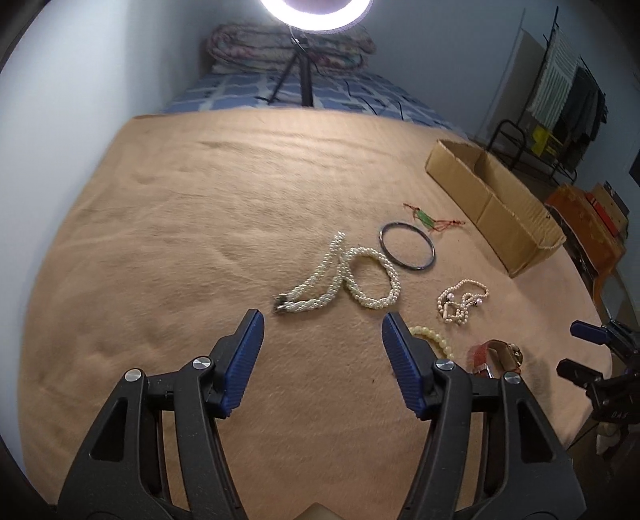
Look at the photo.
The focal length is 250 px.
The scene depth at pixel column 346, row 261 is 232 mm.
Along the camera's viewing axis, pixel column 281, row 340 is 183 mm out.
The camera sees pixel column 429, row 268 at a depth of 253 mm.
Between pixel column 382, row 70 and pixel column 281, row 232, the lens is nearest to pixel column 281, row 232.
In the real scene, pixel column 281, row 340 and pixel column 429, row 268 are separated by 172 mm, point to point.
Pixel column 463, row 69 lies at roughly 1267 mm from the camera.
